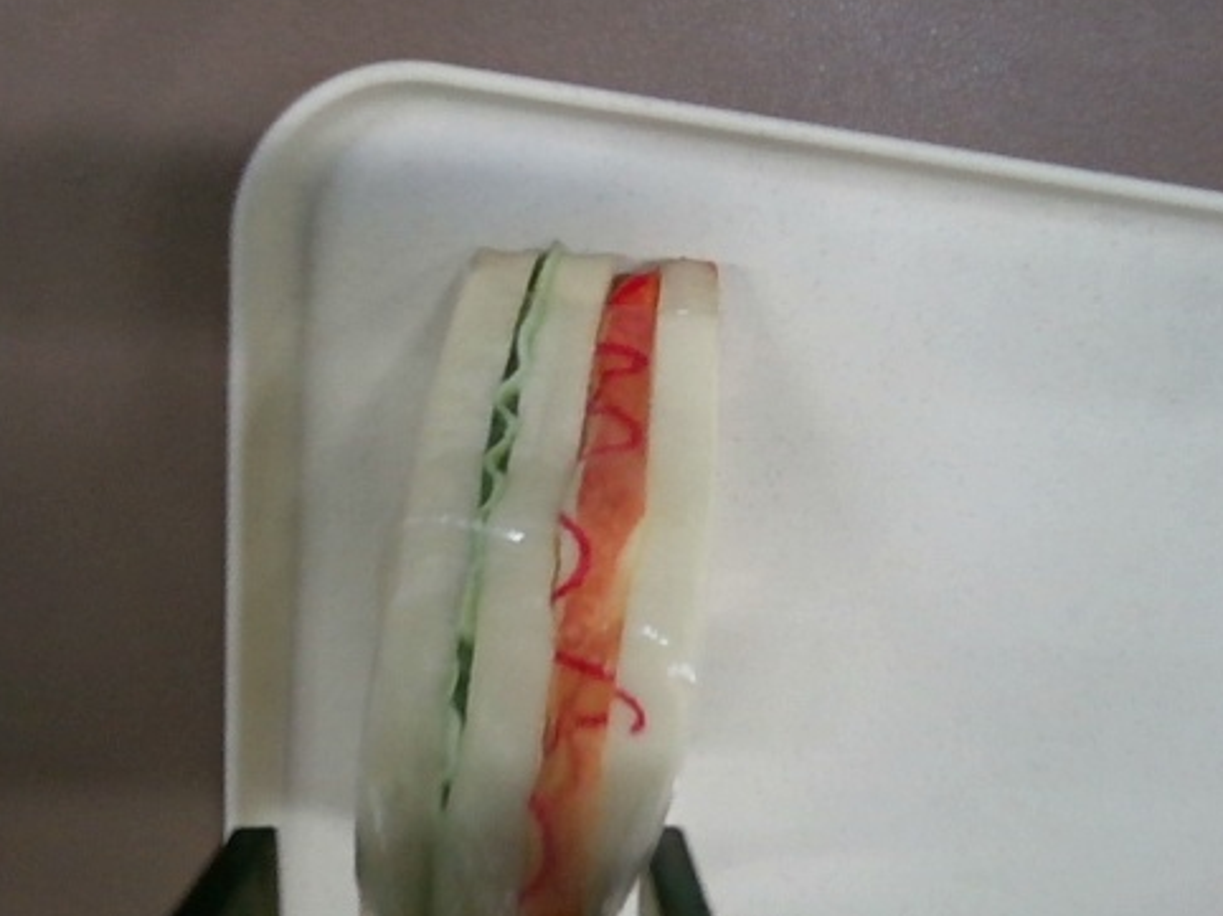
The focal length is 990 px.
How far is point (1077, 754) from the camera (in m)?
0.24
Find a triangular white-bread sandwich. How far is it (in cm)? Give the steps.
Location: (549, 668)
Opposite edges: (377, 662), (692, 697)
Size in the image = sqrt((692 - 377)^2 + (697 - 662)^2) = 317 px
True size: about 4.6 cm
Distance from the camera = focal length * true size / size in the image = 990 * 4.6 / 317 = 14.4 cm
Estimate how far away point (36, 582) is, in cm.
21.8
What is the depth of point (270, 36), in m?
0.18
